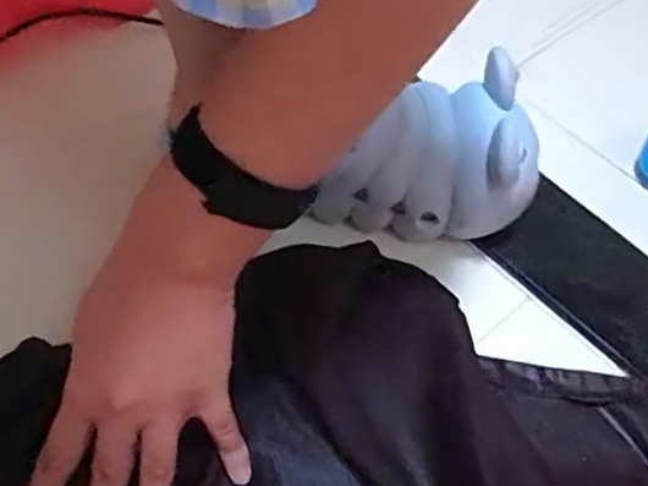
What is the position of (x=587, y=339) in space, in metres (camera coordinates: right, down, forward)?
(0.175, 0.064, 0.455)

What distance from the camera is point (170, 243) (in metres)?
0.352

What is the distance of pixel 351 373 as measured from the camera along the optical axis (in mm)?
425

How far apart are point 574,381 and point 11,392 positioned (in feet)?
1.096

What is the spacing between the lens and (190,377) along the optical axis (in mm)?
359

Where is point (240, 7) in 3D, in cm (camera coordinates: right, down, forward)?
(-2.3, -6.7, 21.5)

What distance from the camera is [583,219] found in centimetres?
50.4

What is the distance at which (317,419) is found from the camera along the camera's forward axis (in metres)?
0.414

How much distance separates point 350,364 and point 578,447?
0.482 ft

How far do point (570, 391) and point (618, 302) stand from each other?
7.7 centimetres

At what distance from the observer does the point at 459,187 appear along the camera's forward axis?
44.5 cm

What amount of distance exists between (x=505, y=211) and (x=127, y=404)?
25.3 centimetres

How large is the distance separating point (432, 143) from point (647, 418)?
216 millimetres

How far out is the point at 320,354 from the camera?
1.401 feet

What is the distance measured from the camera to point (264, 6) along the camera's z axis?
0.213 metres

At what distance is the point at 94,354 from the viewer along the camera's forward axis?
1.172ft

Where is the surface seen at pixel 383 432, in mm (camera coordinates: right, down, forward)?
(36, 112, 413)
